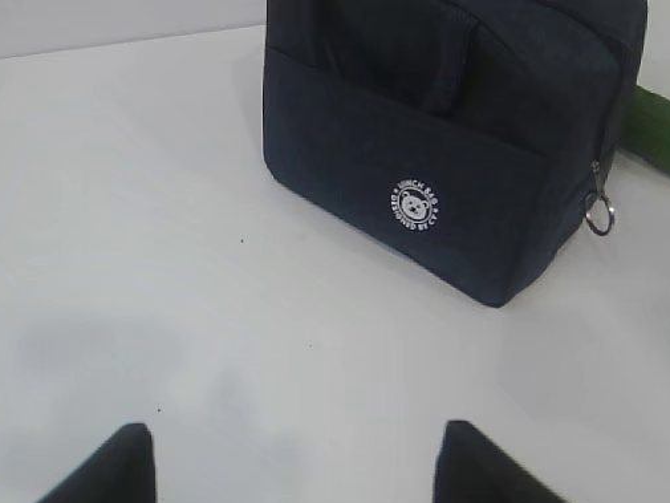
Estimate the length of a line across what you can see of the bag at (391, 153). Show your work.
Actual size: about 23.5 cm
Edges: (263, 153), (613, 153)
Size in pixels = 613 - 263 = 350 px
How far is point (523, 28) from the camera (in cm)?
32.0
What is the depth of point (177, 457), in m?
0.373
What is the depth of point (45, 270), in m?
0.464
